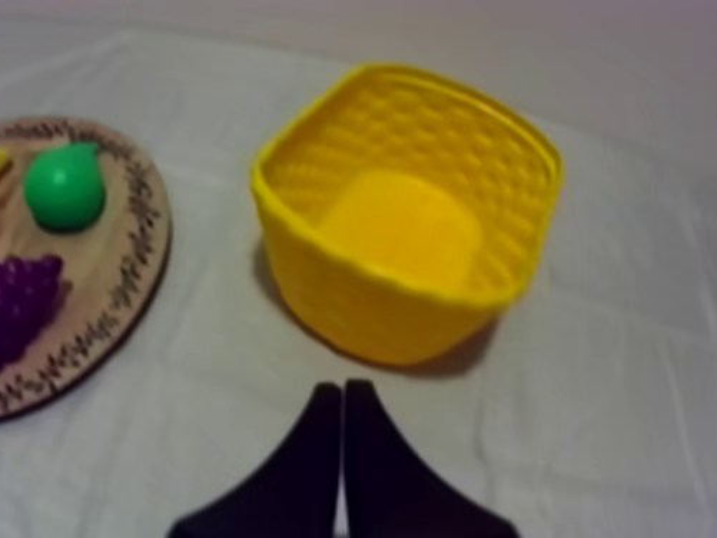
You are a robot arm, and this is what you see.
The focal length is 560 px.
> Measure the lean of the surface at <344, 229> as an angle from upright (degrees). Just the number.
87
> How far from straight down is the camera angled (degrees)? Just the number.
39
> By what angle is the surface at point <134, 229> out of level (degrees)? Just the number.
9
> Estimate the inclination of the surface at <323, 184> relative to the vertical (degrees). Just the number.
20
